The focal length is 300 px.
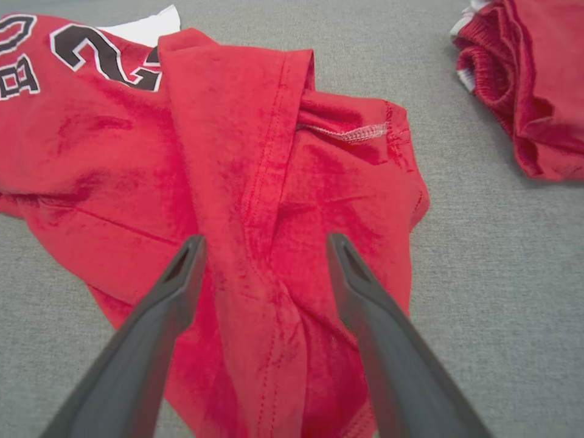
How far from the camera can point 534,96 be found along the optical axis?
0.600 ft

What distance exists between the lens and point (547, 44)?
195 mm

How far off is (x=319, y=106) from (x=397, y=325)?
0.492 ft

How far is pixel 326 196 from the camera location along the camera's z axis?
0.571 feet

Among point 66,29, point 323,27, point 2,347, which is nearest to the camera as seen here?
point 2,347

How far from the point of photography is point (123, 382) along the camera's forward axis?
57mm

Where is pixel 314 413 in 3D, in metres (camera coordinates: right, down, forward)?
(0.011, 0.090, 0.140)

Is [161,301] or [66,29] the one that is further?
[66,29]

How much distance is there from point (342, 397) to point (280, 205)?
0.10 meters

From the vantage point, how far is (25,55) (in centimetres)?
17.0

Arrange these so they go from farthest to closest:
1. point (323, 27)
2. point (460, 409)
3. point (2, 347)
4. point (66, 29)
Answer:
point (323, 27)
point (66, 29)
point (2, 347)
point (460, 409)

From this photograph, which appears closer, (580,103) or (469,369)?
(469,369)

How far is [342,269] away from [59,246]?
0.15m

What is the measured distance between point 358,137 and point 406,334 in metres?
0.14

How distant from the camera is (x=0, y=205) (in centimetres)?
17.3

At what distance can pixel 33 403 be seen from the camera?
0.466 feet

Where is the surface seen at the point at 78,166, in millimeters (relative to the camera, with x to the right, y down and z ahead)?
(-119, -29, 154)

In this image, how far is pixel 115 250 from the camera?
152 mm

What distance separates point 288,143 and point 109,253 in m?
0.12

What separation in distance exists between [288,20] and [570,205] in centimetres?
26.9

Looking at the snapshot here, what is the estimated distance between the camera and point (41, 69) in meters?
0.17

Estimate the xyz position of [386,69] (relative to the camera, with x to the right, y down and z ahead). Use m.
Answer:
(0.076, -0.121, 0.251)

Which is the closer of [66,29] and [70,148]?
[70,148]
